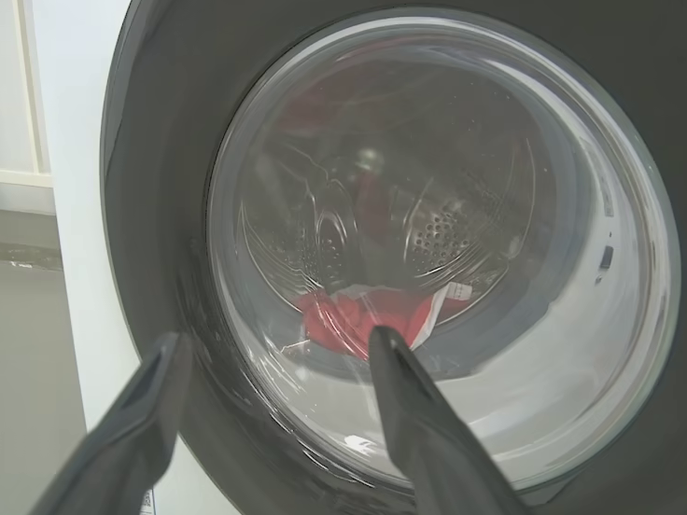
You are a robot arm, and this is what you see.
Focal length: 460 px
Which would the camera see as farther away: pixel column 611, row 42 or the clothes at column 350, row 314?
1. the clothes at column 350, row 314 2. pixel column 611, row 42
1
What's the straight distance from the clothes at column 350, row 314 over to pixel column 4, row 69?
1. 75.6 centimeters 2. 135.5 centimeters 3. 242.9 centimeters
2
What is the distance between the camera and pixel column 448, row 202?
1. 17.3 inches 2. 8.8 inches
1
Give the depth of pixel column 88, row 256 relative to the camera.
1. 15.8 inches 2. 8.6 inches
1
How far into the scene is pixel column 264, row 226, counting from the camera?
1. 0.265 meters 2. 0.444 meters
2
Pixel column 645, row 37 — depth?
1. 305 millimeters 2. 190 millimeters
1
